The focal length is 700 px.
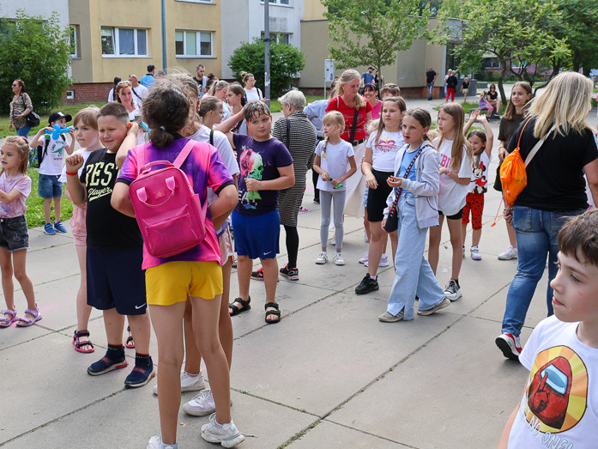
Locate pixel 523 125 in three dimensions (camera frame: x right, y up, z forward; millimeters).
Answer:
(1583, 692, 5053)

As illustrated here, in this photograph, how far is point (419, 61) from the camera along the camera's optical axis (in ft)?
144

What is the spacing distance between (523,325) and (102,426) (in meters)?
3.45

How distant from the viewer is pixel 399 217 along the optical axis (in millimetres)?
6158

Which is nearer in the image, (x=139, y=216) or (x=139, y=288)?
(x=139, y=216)

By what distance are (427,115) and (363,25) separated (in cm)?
2818

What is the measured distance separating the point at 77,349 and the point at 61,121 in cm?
513

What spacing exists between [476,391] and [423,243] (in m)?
1.66

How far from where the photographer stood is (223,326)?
4.04 meters

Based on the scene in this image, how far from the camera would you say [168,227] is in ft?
11.1

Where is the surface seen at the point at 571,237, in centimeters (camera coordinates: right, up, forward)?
(68, -3, 178)

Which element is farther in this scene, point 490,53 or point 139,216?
point 490,53

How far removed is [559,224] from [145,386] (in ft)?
9.94

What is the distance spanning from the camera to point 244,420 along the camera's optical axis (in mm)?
4241

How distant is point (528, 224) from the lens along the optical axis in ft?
16.3

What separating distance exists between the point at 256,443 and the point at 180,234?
53.8 inches

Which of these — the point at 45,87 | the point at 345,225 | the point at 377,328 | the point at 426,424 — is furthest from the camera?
the point at 45,87

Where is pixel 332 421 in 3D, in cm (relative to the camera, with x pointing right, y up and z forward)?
(20, -120, 422)

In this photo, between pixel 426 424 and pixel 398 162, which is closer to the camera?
pixel 426 424

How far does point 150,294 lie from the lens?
11.7 ft

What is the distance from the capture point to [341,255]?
8022 mm

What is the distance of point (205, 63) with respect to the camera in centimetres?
3694

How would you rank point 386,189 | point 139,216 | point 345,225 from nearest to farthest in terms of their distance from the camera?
point 139,216
point 386,189
point 345,225
